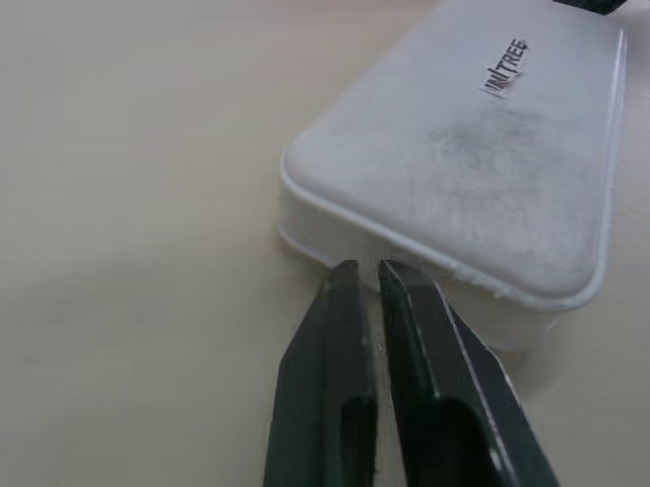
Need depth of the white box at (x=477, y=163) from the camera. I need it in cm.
10.9cm

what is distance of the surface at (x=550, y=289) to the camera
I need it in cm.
8.6cm

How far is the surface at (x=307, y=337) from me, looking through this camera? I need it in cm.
6.8cm

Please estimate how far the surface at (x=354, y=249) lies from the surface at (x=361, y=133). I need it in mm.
34mm

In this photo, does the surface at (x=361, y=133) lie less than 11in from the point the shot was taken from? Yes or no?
Yes

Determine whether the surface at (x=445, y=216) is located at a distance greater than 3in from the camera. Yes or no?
Yes

